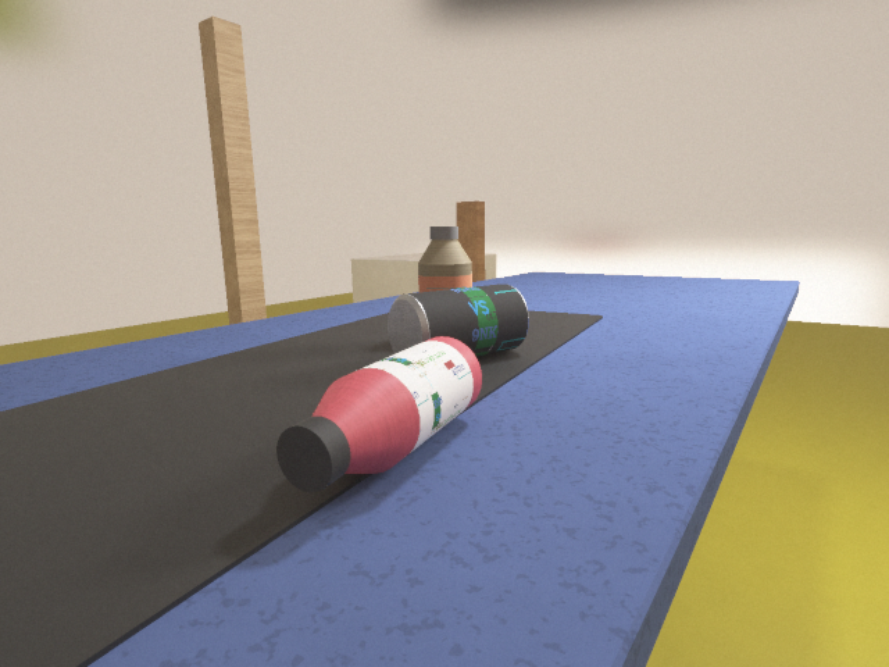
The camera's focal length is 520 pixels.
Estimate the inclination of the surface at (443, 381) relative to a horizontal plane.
63 degrees.
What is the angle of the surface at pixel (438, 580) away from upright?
90 degrees.
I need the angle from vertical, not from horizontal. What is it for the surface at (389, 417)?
22 degrees.
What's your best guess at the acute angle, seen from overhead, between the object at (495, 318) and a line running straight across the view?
36 degrees.
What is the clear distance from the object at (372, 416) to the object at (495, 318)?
7.5 centimetres.
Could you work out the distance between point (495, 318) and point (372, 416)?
24.8 centimetres.
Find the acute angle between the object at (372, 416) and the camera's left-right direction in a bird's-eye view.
64 degrees.
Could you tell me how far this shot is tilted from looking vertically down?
79 degrees.
